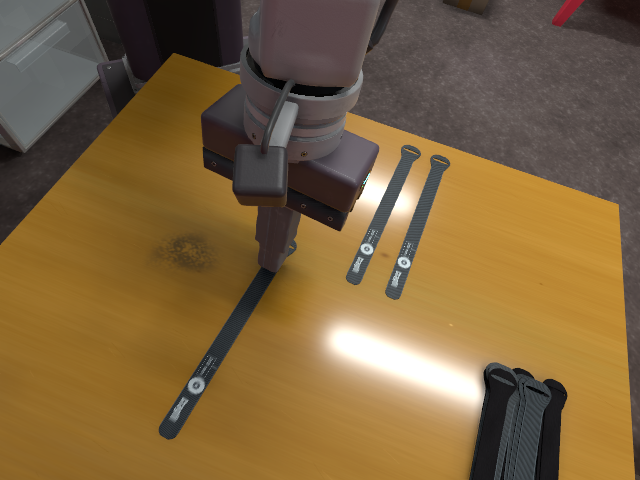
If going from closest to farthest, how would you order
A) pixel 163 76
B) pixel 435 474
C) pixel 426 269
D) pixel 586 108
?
pixel 435 474
pixel 426 269
pixel 163 76
pixel 586 108

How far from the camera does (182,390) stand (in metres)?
0.32

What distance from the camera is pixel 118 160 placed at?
0.42 metres

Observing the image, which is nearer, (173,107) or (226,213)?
(226,213)

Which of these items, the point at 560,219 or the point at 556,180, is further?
the point at 556,180

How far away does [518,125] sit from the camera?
1295 mm

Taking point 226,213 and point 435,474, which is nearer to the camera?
point 435,474

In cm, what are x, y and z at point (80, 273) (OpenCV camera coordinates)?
(-22.1, 3.1, 35.6)

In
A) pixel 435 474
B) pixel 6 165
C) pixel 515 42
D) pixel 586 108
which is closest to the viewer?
pixel 435 474

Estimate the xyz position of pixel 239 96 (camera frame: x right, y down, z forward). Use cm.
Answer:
(-5.5, -9.8, 26.2)

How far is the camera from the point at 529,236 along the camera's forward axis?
1.424 feet

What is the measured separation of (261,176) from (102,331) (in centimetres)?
25.4

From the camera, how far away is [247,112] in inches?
8.98

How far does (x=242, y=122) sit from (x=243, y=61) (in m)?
0.05

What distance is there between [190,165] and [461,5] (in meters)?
1.63

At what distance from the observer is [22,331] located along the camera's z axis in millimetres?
326

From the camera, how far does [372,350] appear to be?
35.2 cm

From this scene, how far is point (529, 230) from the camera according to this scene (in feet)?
1.44

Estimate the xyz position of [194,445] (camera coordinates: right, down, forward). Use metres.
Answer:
(-0.098, 0.160, 0.301)

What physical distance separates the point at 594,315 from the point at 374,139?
1.003 feet

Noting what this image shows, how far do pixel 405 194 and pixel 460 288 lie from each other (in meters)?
0.12

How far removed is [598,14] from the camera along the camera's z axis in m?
1.70

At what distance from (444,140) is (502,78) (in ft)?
1.41
